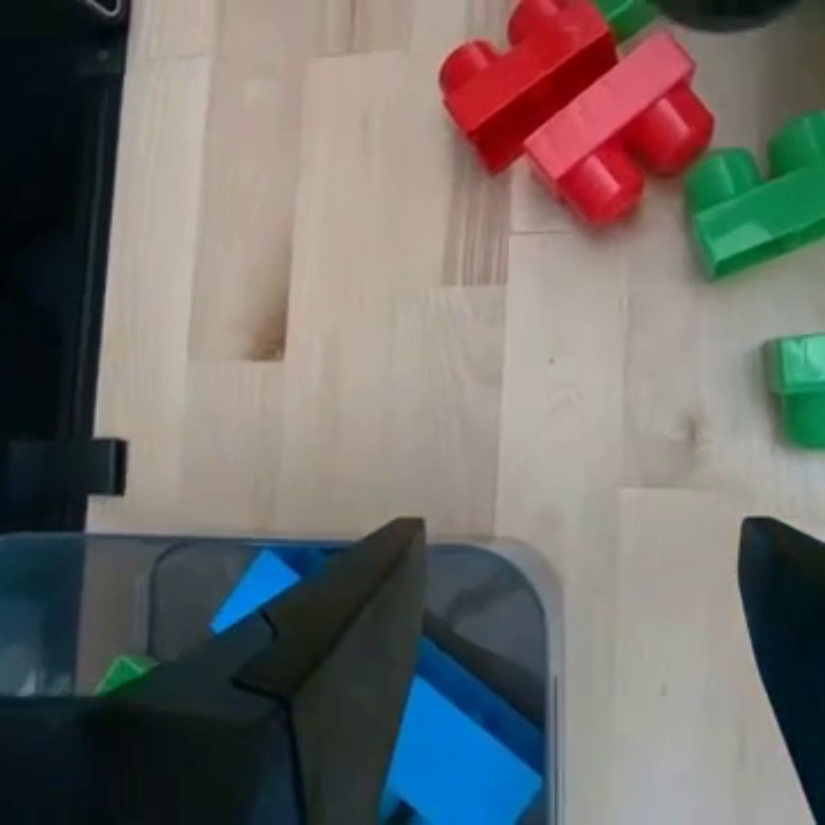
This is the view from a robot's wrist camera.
For the blue block seen at 466,771, give the up-or-down offset from the gripper's boresight in the wrist image. Give it in cm. Use signs: + is down.

14.0

Give me the side offset to the blue block seen at 466,771, measured from the fingertips. Give it in cm. Positive means right.

-2.7

How far forward until the jaws are level with the blue block seen at 466,771, in cm?

9.3

